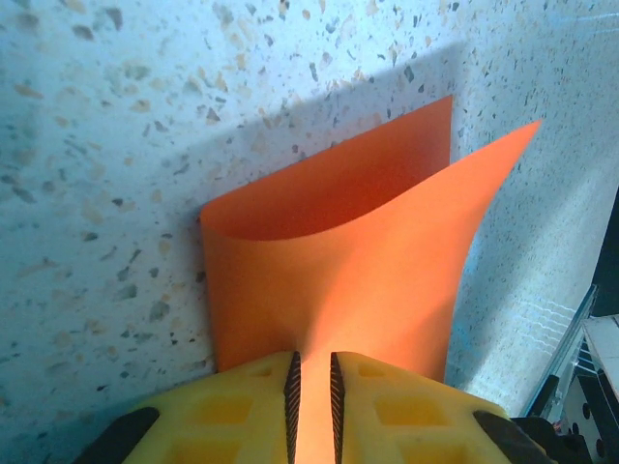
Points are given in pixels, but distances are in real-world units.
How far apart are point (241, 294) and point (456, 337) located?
5.55 inches

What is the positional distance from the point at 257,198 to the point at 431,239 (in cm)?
7.5

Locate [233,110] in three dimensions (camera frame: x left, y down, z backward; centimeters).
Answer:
(1.3, -2.1, -6.6)

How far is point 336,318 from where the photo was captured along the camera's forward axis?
0.101 meters

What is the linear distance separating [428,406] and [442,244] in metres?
0.078

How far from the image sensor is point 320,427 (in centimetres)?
11.6

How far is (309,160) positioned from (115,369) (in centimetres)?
5.4

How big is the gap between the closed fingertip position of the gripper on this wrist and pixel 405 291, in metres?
0.048

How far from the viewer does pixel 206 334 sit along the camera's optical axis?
0.074 meters

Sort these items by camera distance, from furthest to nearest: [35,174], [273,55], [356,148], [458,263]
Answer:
[458,263] > [356,148] > [273,55] > [35,174]

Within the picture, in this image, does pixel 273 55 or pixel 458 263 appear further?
pixel 458 263

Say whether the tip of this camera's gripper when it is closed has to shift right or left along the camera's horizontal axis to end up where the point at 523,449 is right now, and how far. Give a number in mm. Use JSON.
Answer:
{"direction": "right", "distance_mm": 29}

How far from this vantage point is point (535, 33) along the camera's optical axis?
0.154 metres

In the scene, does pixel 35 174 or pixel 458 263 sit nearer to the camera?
pixel 35 174

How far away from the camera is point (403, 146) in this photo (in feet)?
0.341

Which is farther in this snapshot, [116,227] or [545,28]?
[545,28]

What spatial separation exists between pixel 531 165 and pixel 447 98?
109 mm

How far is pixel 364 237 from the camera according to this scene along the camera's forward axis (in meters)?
0.098

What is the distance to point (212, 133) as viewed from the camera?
64 millimetres

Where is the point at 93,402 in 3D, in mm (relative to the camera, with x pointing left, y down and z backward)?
(36, 28, -61)

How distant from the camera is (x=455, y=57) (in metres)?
0.114

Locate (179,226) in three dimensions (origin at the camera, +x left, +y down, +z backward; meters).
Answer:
(0.022, -0.001, -0.064)

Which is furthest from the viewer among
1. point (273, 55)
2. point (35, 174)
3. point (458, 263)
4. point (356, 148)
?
point (458, 263)

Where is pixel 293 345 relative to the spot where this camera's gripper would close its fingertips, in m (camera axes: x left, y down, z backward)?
(0.005, -0.007, 0.002)

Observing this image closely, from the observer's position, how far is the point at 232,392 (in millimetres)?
69

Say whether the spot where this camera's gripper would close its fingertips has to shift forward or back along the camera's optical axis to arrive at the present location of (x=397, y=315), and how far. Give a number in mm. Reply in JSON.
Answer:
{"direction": "forward", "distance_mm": 35}

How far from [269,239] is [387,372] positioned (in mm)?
36
